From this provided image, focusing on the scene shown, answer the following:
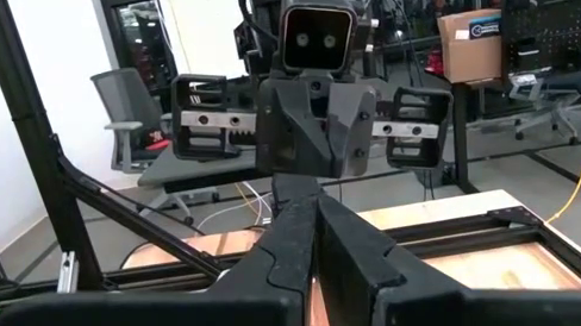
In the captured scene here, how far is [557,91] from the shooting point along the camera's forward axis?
3.065m

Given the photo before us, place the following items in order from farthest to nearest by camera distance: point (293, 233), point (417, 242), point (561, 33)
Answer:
point (561, 33)
point (417, 242)
point (293, 233)

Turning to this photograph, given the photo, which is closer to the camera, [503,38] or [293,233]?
[293,233]

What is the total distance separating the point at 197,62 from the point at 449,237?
2737mm

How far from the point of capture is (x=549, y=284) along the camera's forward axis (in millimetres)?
527

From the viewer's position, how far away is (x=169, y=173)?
1057mm

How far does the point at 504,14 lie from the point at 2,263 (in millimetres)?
3475

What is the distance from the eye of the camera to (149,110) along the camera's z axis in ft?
9.331

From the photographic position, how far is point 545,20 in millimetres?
1899

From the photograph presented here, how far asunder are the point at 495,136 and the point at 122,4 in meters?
3.490

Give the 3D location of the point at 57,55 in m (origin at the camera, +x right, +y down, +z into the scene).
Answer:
(-1.864, -0.861, 2.971)

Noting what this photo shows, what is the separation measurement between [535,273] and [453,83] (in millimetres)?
2022

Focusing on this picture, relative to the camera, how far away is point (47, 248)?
280.1 centimetres

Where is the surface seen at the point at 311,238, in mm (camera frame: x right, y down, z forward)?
(4, 15, 79)

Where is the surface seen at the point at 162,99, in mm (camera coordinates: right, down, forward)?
(-1168, -582, 3454)

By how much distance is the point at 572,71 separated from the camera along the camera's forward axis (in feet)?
6.710

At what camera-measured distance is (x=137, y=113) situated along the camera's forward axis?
8.936 ft

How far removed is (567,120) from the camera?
3.067 m

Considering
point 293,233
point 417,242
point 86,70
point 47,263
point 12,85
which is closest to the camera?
point 293,233

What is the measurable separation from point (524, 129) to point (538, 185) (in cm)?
102.0

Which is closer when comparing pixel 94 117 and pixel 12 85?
pixel 12 85

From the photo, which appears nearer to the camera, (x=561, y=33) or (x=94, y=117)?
(x=561, y=33)

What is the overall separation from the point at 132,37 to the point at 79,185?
3218 mm
